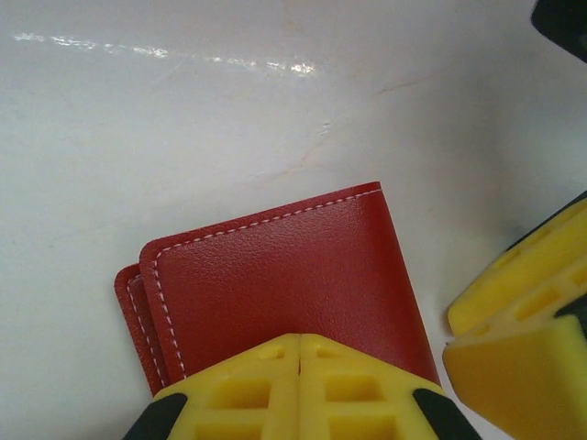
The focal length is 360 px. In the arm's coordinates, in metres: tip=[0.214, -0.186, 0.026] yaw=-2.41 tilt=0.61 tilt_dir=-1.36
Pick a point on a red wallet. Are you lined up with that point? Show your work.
Red wallet: at (315, 265)
Spot straight below the gripper: (283, 339)
Gap right in the picture ≈ 0.004 m
Gap up in the picture ≈ 0.023 m
Picture right, in the arm's axes = (cos(yaw), sin(yaw)) = (cos(-2.41), sin(-2.41)) = (-0.744, -0.668)
Picture up, in the arm's axes = (-sin(yaw), cos(yaw)) = (0.668, -0.744)
Move = gap right × picture right + gap up × picture up = 0.004 × (-0.744, -0.668) + 0.023 × (0.668, -0.744) = (0.012, -0.020) m
Target = tip + move = (0.214, -0.186) + (0.012, -0.020) = (0.226, -0.206) m
Length of the move = √(0.012² + (-0.020)²) = 0.023 m
Lined up (within 0.02 m)? 0.023 ≥ 0.02, so no
